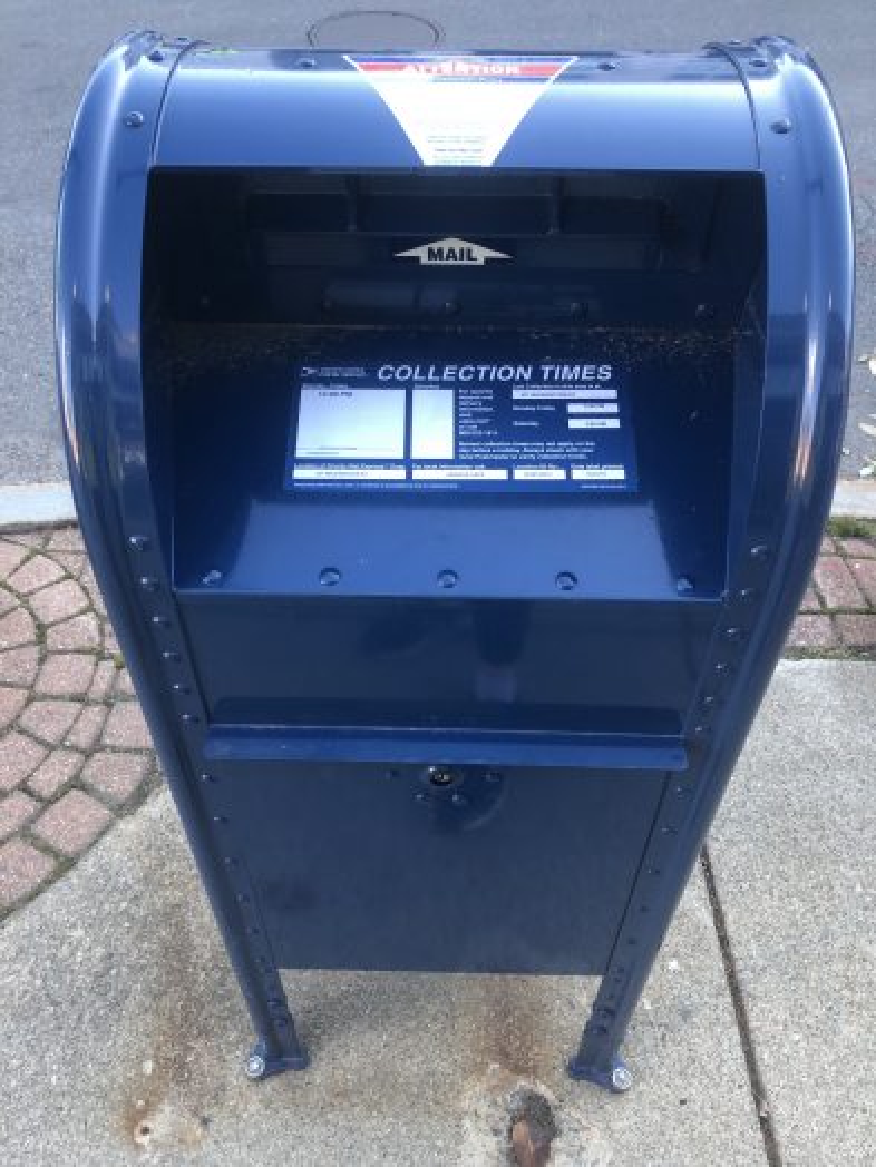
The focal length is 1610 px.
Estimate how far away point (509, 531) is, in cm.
116.3
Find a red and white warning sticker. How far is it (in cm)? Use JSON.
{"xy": [460, 99], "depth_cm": 112.4}
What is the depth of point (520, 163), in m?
1.090
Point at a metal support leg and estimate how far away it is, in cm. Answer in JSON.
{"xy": [261, 994], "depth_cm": 157.3}
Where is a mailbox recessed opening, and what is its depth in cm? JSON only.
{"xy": [438, 315], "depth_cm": 123.0}
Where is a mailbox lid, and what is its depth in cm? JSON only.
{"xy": [395, 136], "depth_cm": 110.1}
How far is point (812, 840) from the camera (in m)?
1.897
